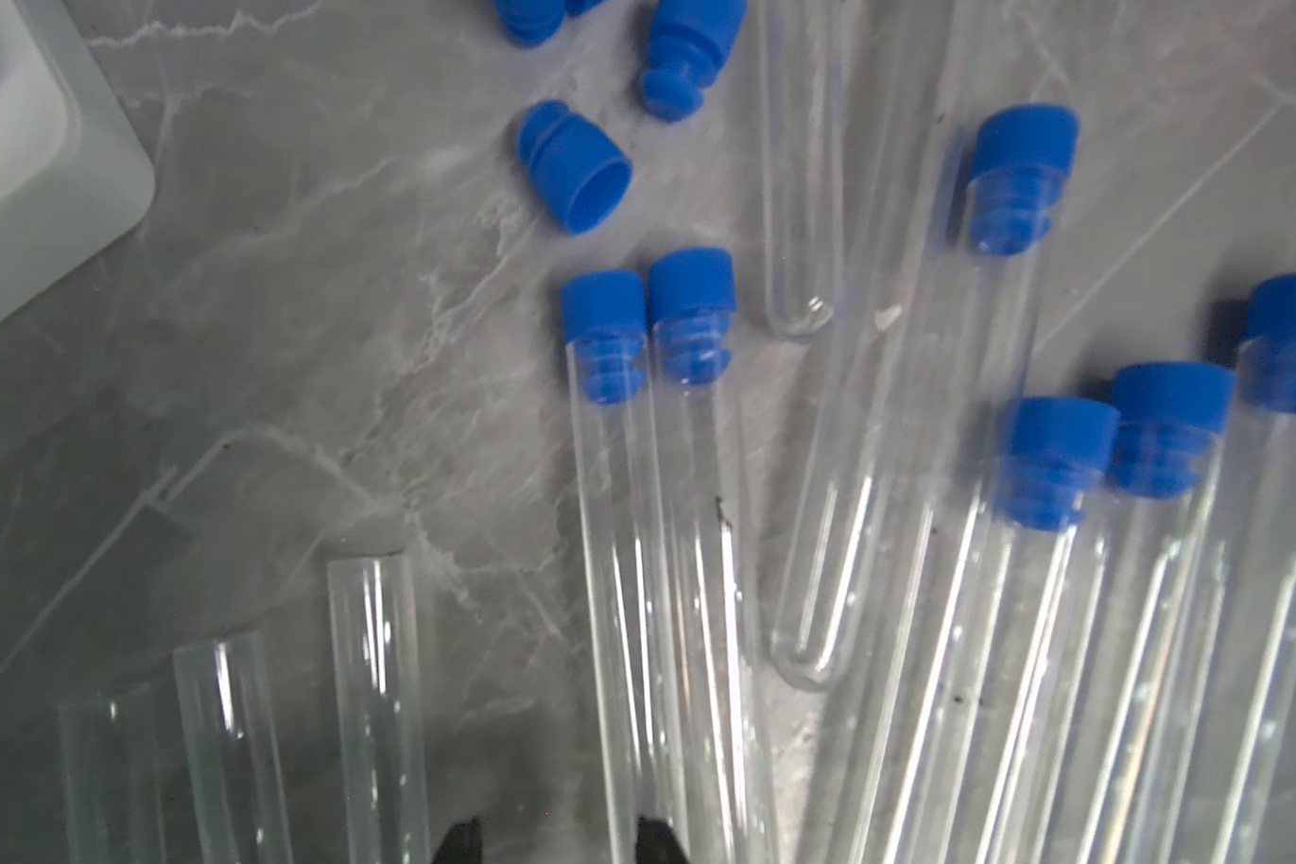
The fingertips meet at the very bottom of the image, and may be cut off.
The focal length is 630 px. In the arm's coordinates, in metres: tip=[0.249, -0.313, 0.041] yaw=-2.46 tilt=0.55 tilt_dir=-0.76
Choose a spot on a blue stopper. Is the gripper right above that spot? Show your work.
Blue stopper: at (701, 8)
Going straight down, the gripper lands at: (582, 782)
Offset right in the picture ≈ 0.022 m
Offset up in the picture ≈ 0.132 m
Picture right, in the arm's axes = (cos(yaw), sin(yaw)) = (cos(-2.46), sin(-2.46)) = (-0.777, -0.630)
Picture up, in the arm's axes = (-sin(yaw), cos(yaw)) = (0.630, -0.777)
Move = offset right × picture right + offset up × picture up = 0.022 × (-0.777, -0.630) + 0.132 × (0.630, -0.777) = (0.066, -0.116) m
New position = tip + move = (0.249, -0.313) + (0.066, -0.116) = (0.315, -0.429) m
Distance to move = √(0.066² + (-0.116)²) = 0.133 m
Lined up (within 0.02 m)? 0.133 ≥ 0.02, so no
